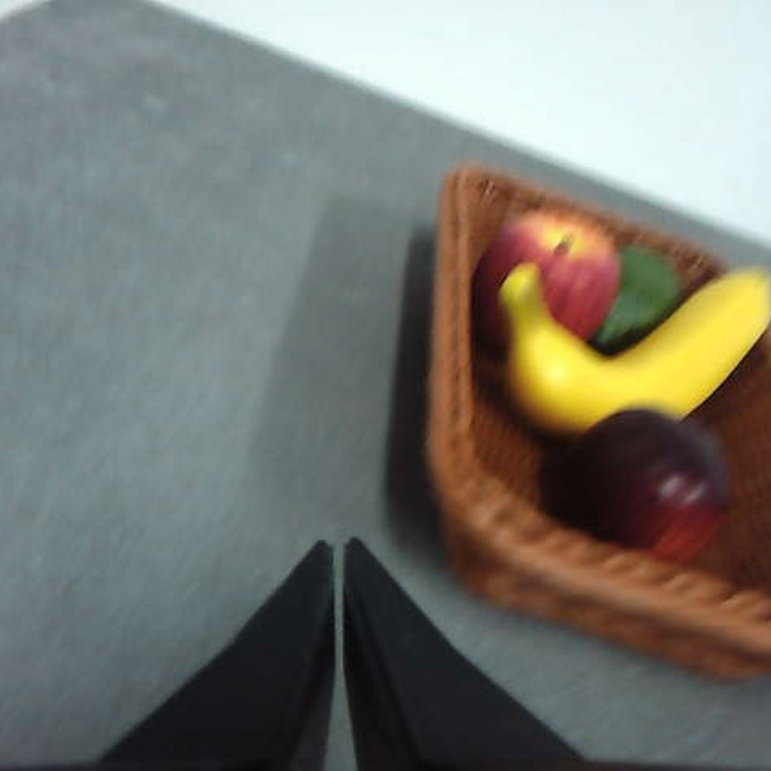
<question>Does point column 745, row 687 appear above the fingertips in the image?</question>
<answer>No</answer>
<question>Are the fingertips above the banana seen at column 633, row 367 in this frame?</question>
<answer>No</answer>
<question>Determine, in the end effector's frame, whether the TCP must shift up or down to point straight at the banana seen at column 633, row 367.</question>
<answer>Down</answer>
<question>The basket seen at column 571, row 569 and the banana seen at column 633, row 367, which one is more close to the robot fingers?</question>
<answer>The basket</answer>
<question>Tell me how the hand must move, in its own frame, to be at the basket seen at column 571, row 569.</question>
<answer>Right: 69 mm, then down: 58 mm, then forward: 83 mm</answer>
